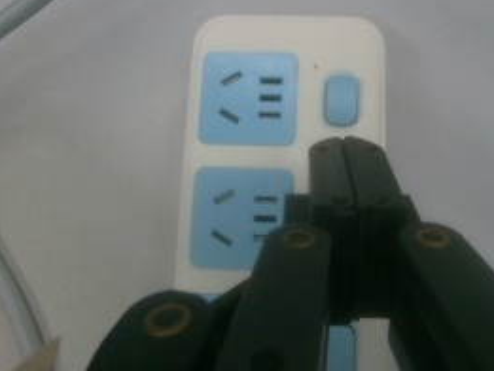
Q: the small blue switch how wide
Answer in centimeters.
A: 1.2 cm.
Q: Tell me the actual length of the small blue switch. Answer in centimeters.
A: 1.8 cm.
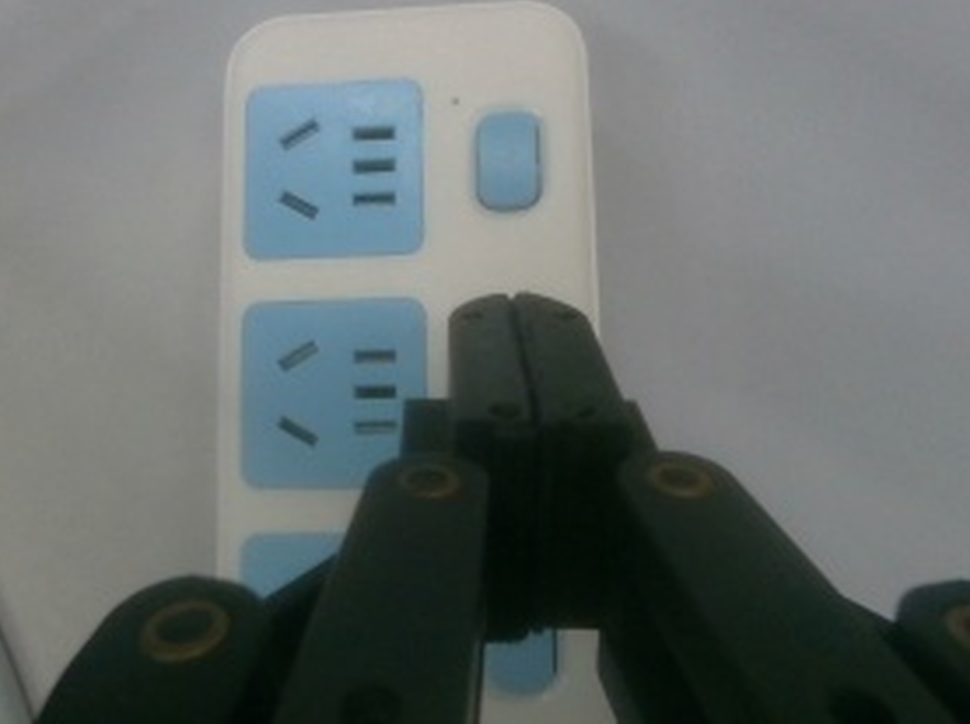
Q: the blue switch button at (509, 152) how wide
Answer in centimeters.
A: 1.2 cm.
Q: Tell me the actual length of the blue switch button at (509, 152). Answer in centimeters.
A: 1.8 cm.
